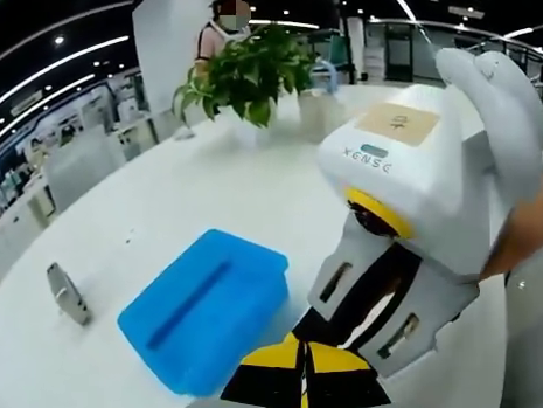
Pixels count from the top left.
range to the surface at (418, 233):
6.1 cm.
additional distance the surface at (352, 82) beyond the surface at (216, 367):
158.9 cm.
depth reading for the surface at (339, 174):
7.4 cm.
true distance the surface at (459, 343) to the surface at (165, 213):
52.7 cm.
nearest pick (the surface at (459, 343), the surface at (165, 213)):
The surface at (459, 343).
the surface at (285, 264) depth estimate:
23.6 cm.
